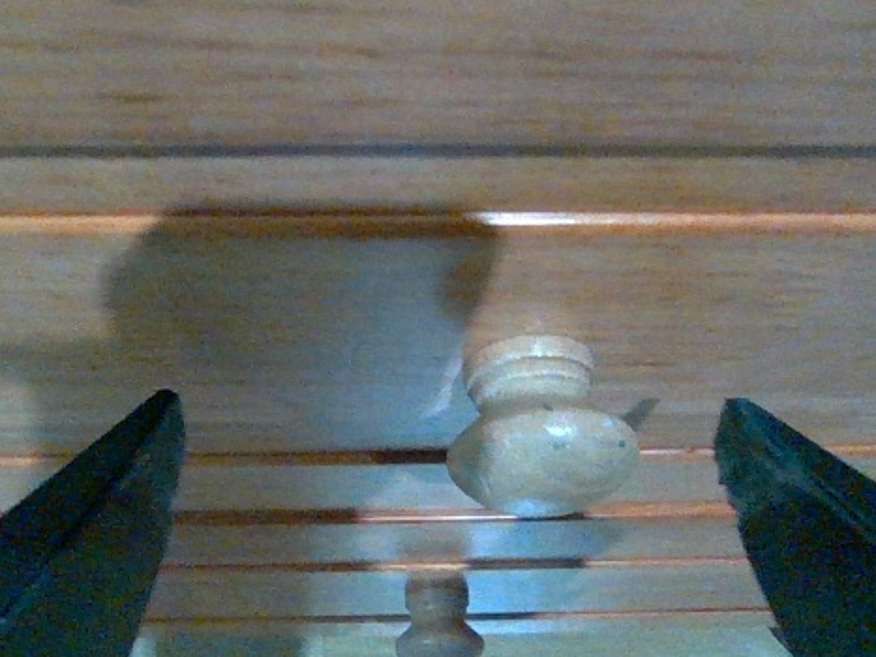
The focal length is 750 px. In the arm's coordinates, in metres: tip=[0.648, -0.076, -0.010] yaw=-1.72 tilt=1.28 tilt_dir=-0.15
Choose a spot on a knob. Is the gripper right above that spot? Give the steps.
Knob: at (541, 453)
Going straight down, the gripper lands at: (445, 423)
Error right in the image ≈ 0.010 m
Error up in the image ≈ -0.009 m
Image right, in the arm's axes = (cos(yaw), sin(yaw)) = (cos(-1.72), sin(-1.72)) = (-0.149, -0.989)
Image up, in the arm's axes = (-sin(yaw), cos(yaw)) = (0.989, -0.149)
Move = error right × image right + error up × image up = 0.010 × (-0.149, -0.989) + (-0.009) × (0.989, -0.149) = (-0.010, -0.009) m
Goal = tip + move = (0.648, -0.076) + (-0.010, -0.009) = (0.638, -0.085) m
Distance to move = √((-0.010)² + (-0.009)²) = 0.013 m
Lined up (within 0.02 m)? 0.013 < 0.02, so yes
